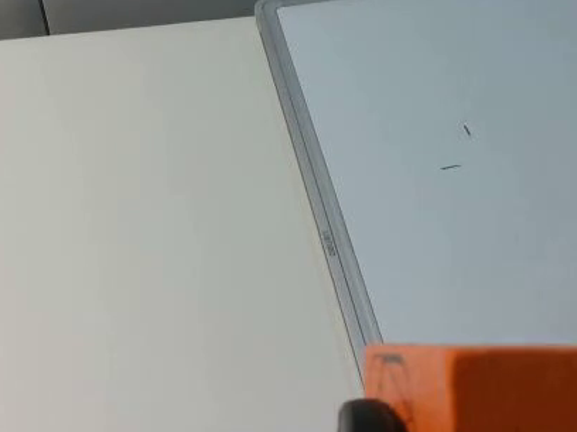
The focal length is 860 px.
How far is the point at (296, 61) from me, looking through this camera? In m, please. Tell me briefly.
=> The point at (296, 61) appears at a camera distance of 0.696 m.
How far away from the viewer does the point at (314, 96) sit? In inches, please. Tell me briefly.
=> Measured from the camera, the point at (314, 96) is 26.2 in away.
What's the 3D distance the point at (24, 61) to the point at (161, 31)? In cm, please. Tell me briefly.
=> The 3D distance between the point at (24, 61) and the point at (161, 31) comes to 11.7 cm.
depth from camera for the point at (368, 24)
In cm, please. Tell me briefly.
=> From the viewpoint of this photo, the point at (368, 24) is 73.1 cm away.
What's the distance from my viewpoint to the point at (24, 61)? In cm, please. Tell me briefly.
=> The distance from the camera to the point at (24, 61) is 71.2 cm.
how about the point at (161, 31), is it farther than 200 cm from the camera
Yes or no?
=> No.
